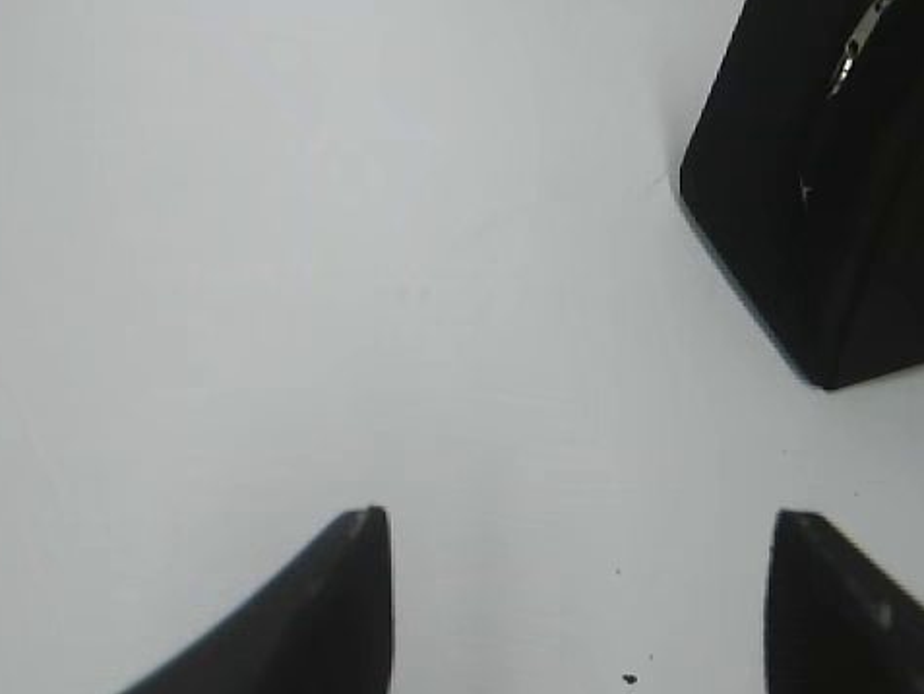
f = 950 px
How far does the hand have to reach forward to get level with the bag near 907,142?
~10.0 inches

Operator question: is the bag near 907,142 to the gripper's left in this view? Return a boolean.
false

